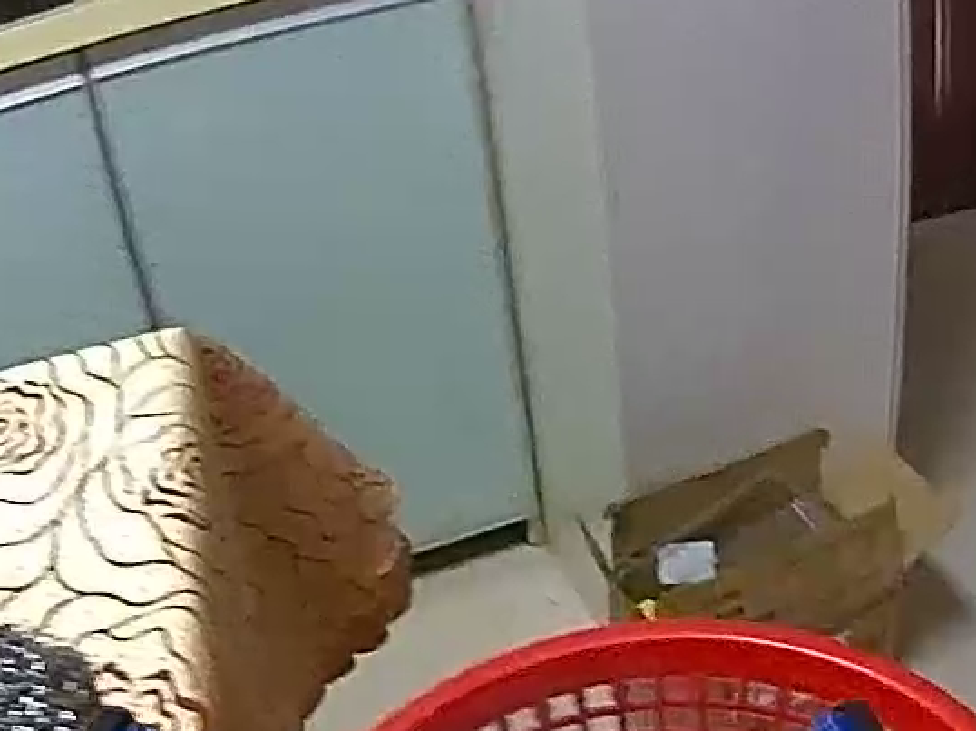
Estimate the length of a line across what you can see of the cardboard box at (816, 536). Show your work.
Actual size ≈ 30.5 cm
Edges: (618, 508), (925, 552)
Apparent size = √((925 - 618)² + (552 - 508)²) = 310 px
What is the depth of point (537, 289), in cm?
115.8
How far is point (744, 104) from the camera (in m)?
0.906
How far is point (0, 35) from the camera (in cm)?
92.6
